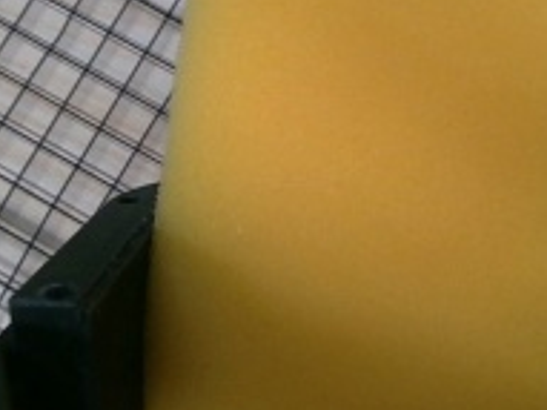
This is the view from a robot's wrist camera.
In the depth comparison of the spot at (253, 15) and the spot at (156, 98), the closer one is the spot at (253, 15).
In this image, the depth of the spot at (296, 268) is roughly 69 millimetres.
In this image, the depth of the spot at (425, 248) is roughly 66 millimetres.
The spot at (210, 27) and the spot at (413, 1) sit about 23 millimetres from each other.
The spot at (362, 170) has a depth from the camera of 67 millimetres.
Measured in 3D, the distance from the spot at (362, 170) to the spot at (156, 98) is 129 millimetres.
